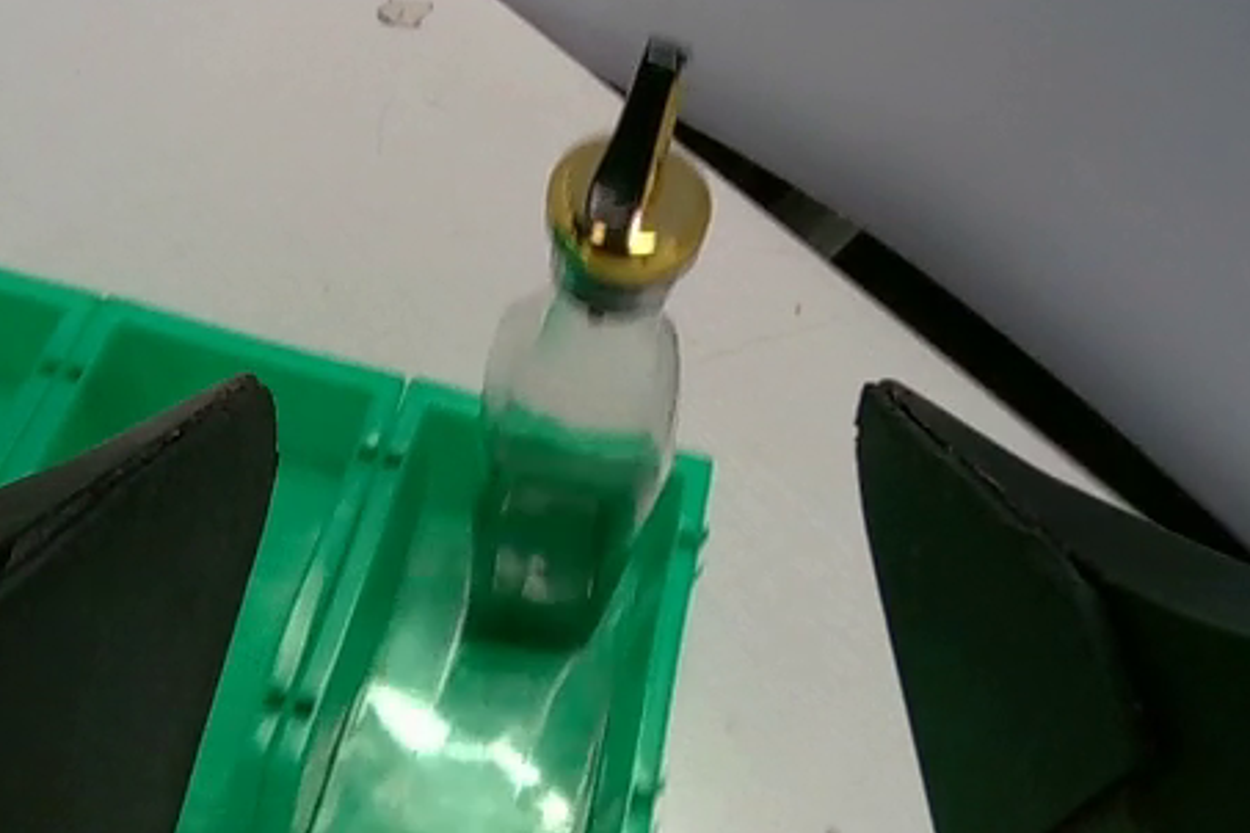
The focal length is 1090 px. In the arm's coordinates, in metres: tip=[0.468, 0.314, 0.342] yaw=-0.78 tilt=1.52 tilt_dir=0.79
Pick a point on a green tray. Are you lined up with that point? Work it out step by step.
Green tray: pixel (398, 770)
Going straight down, the gripper lands at: (467, 820)
Error right in the picture ≈ -0.027 m
Error up in the picture ≈ 0.016 m
Picture right, in the arm's axes = (cos(yaw), sin(yaw)) = (cos(-0.78), sin(-0.78)) = (0.711, -0.703)
Picture up, in the arm's axes = (-sin(yaw), cos(yaw)) = (0.703, 0.711)
Move = error right × picture right + error up × picture up = -0.027 × (0.711, -0.703) + 0.016 × (0.703, 0.711) = (-0.008, 0.030) m
Target = tip + move = (0.468, 0.314) + (-0.008, 0.030) = (0.460, 0.344) m
Distance to move = √((-0.008)² + 0.030²) = 0.031 m
Lined up (within 0.02 m)? 0.031 ≥ 0.02, so no
